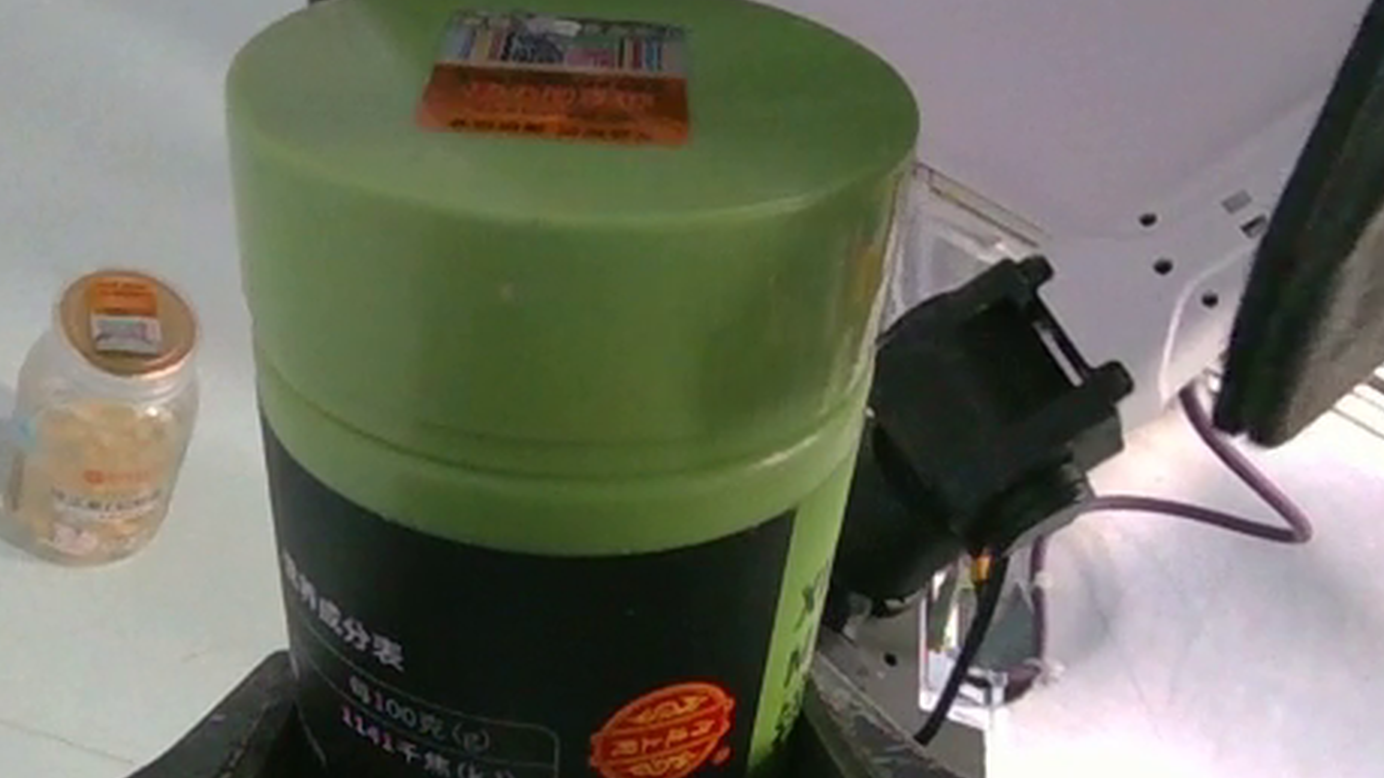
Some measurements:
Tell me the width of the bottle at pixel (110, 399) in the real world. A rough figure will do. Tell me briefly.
Maybe 48 mm.

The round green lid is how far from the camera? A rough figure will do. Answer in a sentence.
The camera is 80 mm from the round green lid.

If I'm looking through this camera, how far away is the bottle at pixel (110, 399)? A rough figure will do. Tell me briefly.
About 352 mm from the camera.

